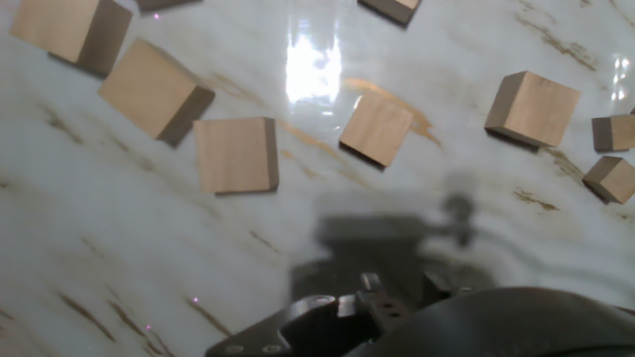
When shrinking the frame from the left edge only, which survives the crop longest, the medium cube at (378, 127) or the turned block at (75, 28)?
Answer: The medium cube
Starting at the turned block at (75, 28) in the picture, which horizontal direction leads toward the medium cube at (378, 127), left or right?
Answer: Right
